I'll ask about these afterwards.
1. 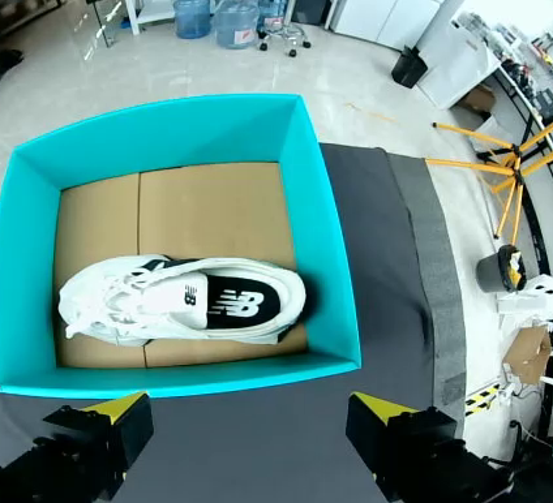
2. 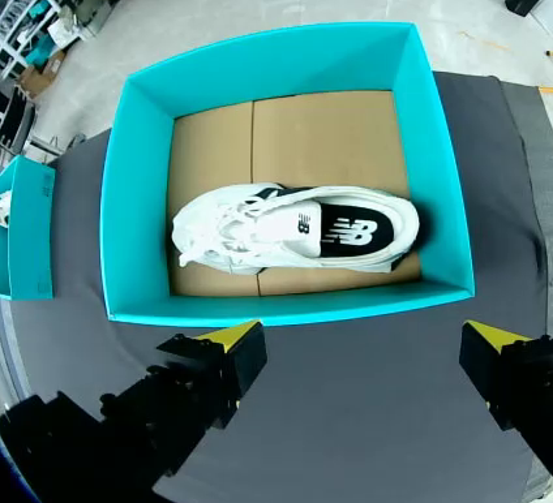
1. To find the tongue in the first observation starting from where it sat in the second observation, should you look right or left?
Left
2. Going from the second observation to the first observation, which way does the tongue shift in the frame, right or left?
Left
